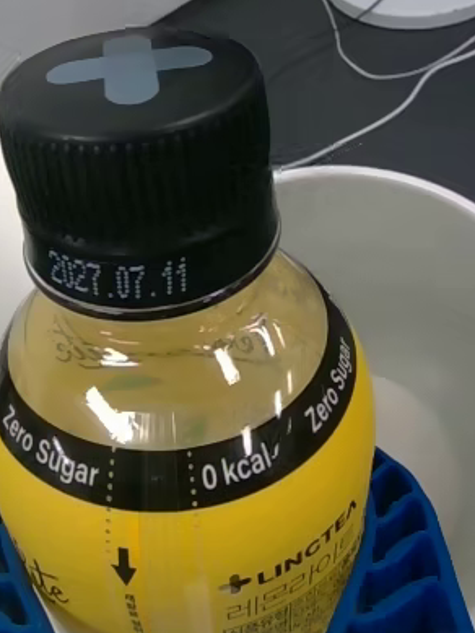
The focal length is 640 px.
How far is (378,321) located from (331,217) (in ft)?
0.356

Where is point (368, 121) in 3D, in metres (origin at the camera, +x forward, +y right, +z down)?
(1.526, 0.315, -0.472)

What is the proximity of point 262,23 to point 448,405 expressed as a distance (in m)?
1.594

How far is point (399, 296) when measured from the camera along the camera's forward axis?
381mm

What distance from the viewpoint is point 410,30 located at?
162.8cm

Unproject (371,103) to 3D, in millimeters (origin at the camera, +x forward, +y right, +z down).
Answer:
(1546, 329, -523)

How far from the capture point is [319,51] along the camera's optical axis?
1655 millimetres

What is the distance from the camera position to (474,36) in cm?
157.6

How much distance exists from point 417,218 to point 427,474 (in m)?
0.203

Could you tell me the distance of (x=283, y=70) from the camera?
165.1 centimetres

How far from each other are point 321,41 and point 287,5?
7.57 inches

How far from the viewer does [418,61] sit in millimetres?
1578

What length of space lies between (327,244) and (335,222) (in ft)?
0.073

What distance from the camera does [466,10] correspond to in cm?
158.0

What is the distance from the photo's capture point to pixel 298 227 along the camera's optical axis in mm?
346

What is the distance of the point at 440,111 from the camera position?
149.6 cm

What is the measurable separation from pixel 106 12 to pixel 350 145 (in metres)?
0.780

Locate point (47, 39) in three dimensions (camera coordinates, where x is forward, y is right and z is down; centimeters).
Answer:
(162.9, -51.0, -74.5)
